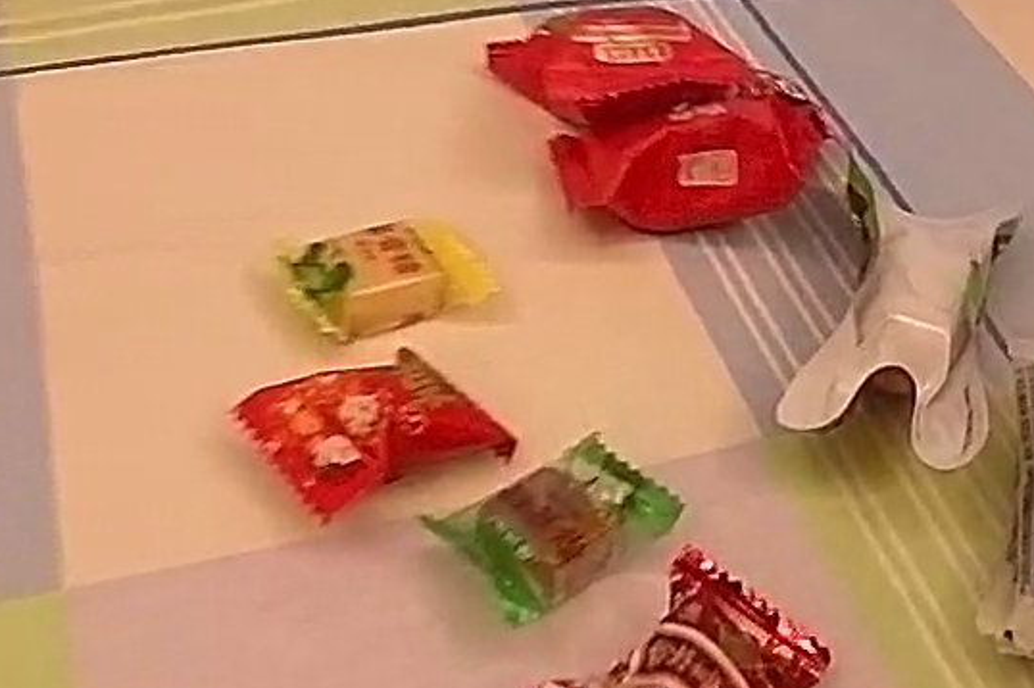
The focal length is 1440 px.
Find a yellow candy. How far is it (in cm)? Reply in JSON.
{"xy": [387, 279], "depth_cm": 30.6}
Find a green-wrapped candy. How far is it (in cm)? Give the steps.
Pixel: (552, 535)
Edge pixels: (527, 475), (594, 578)
Apparent size = sqrt((594 - 527)^2 + (578 - 475)^2) = 123 px
Actual size ≈ 2.3 cm
Depth = focal length * actual size / apparent size = 1440 * 2.3 / 123 = 26.9 cm
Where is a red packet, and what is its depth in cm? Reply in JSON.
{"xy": [366, 431], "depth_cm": 26.9}
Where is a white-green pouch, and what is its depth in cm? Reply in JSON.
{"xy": [911, 346], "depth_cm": 29.6}
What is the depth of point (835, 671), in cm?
26.6
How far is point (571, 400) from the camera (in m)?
0.306
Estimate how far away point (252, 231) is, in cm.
32.9
